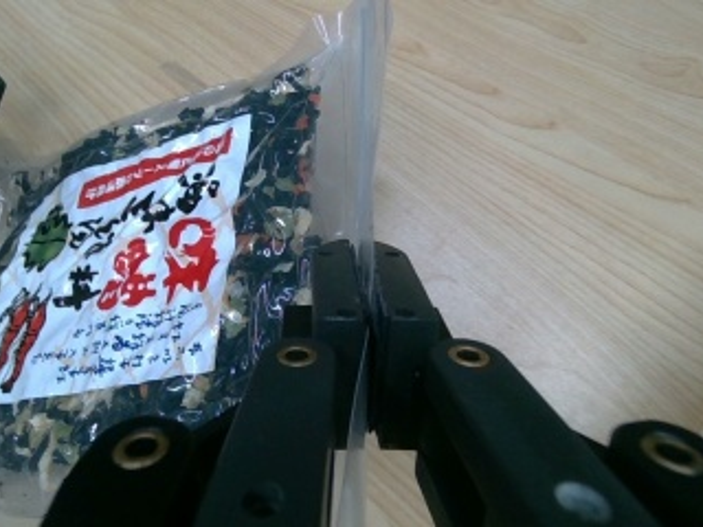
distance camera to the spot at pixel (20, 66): 11.0 inches
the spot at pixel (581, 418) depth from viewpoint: 6.9 inches
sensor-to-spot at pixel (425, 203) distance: 8.6 inches
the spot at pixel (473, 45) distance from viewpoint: 10.2 inches
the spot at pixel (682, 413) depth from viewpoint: 6.9 inches
